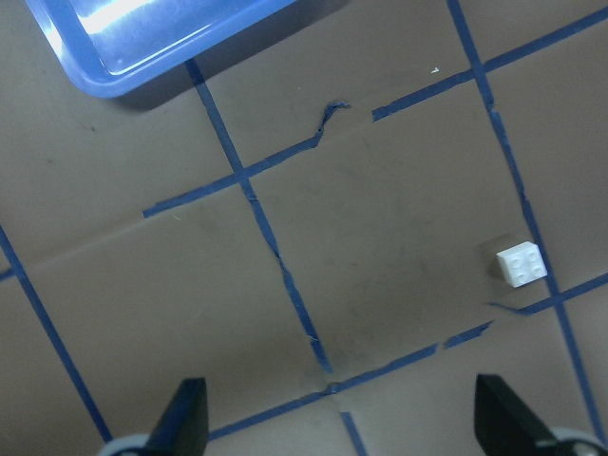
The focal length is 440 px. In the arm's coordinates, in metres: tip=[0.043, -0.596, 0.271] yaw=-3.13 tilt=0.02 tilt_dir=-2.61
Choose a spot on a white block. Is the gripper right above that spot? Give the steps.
White block: pixel (522, 265)
Where the gripper would land: (313, 259)
Error right in the picture: about 0.194 m
Error up in the picture: about -0.007 m
Picture right, in the arm's axes = (cos(yaw), sin(yaw)) = (cos(-3.13), sin(-3.13)) = (-1.000, -0.012)
Picture up, in the arm's axes = (-sin(yaw), cos(yaw)) = (0.012, -1.000)
Move = error right * picture right + error up * picture up = 0.194 * (-1.000, -0.012) + (-0.007) * (0.012, -1.000) = (-0.194, 0.005) m
New position = tip + move = (0.043, -0.596) + (-0.194, 0.005) = (-0.151, -0.591) m
Distance to move = sqrt((-0.194)^2 + 0.005^2) = 0.194 m
Lined up (within 0.02 m)? 0.194 >= 0.02, so no
